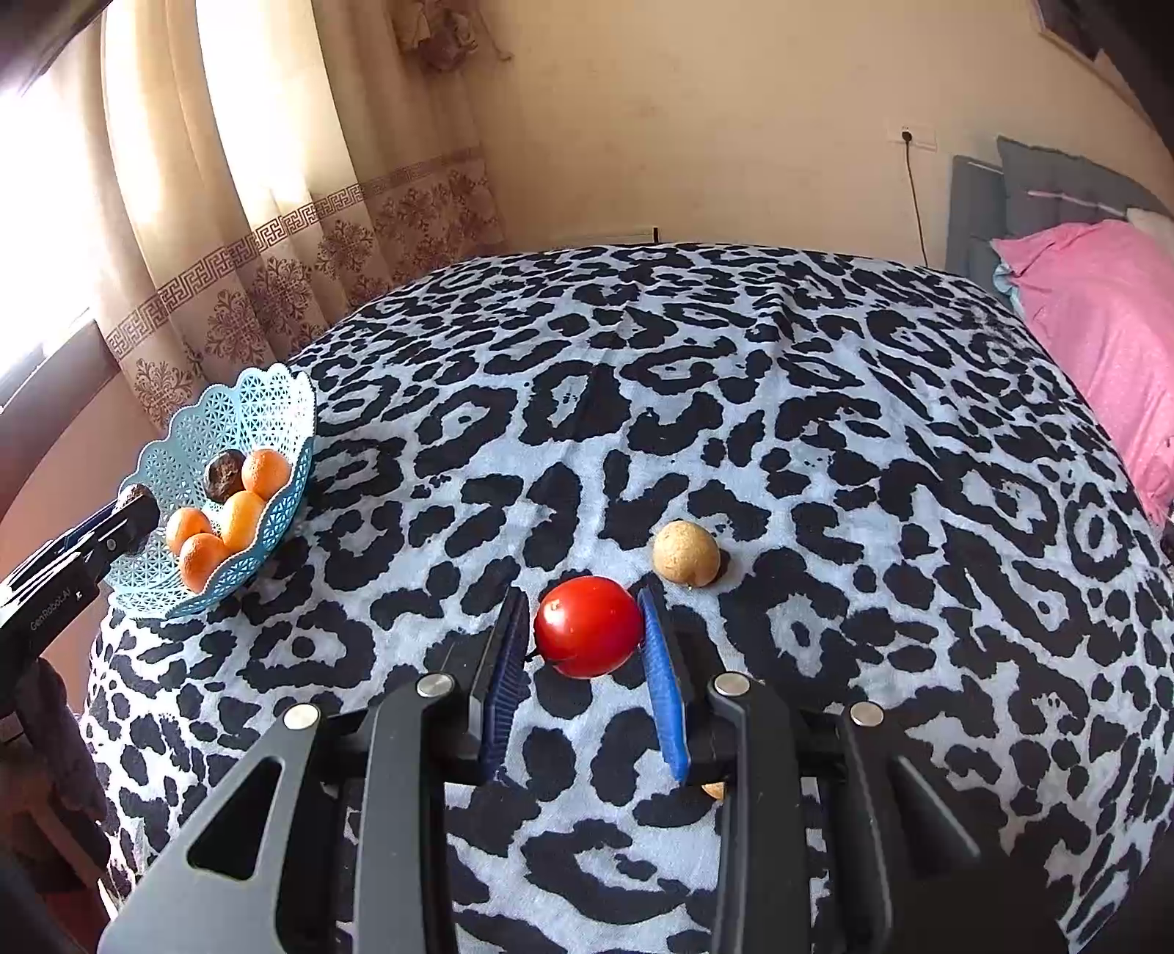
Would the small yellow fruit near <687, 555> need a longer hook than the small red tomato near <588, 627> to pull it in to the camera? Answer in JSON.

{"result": "yes"}

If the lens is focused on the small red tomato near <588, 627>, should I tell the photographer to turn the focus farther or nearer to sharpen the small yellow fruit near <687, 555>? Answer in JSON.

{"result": "farther"}

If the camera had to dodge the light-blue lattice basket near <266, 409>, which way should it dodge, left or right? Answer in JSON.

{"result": "right"}

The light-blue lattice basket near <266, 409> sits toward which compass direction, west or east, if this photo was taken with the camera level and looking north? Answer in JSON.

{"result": "west"}

